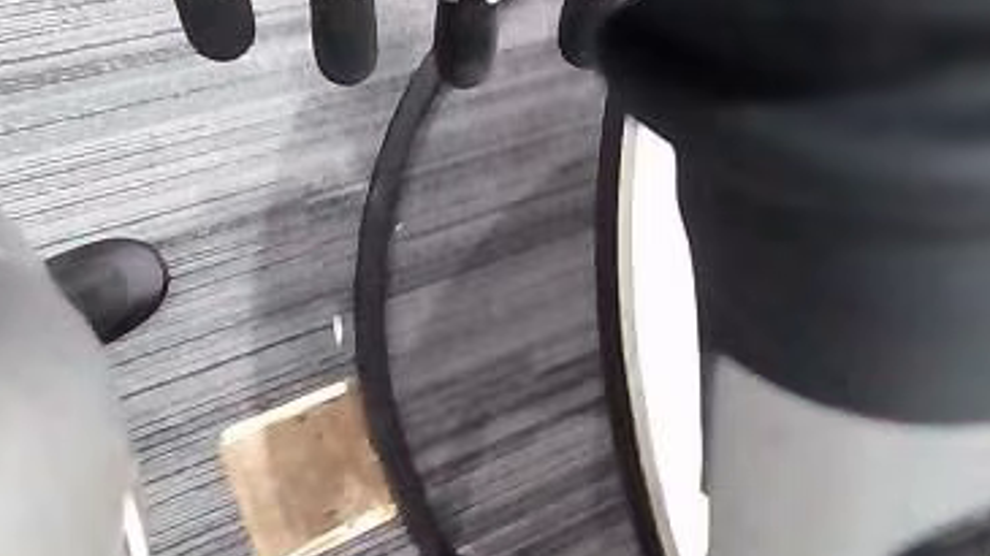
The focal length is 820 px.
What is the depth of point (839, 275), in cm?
6.4
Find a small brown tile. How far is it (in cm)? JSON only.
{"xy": [305, 473], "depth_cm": 56.8}
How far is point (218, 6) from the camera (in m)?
0.17
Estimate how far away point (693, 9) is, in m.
0.06
